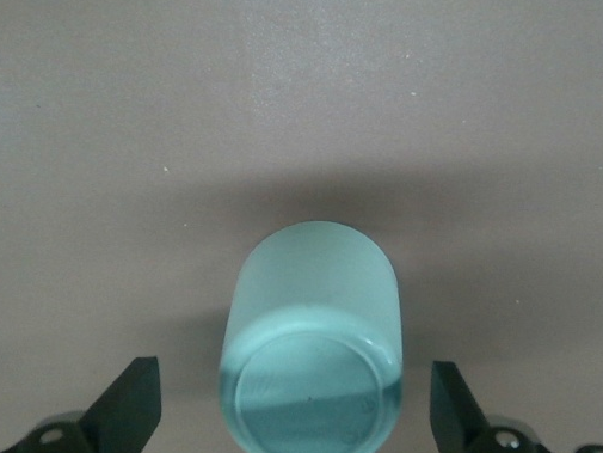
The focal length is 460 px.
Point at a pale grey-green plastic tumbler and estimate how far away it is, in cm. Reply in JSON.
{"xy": [312, 342], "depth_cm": 13.4}
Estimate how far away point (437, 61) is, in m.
0.197
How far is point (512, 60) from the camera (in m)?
0.196
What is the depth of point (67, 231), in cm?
21.4
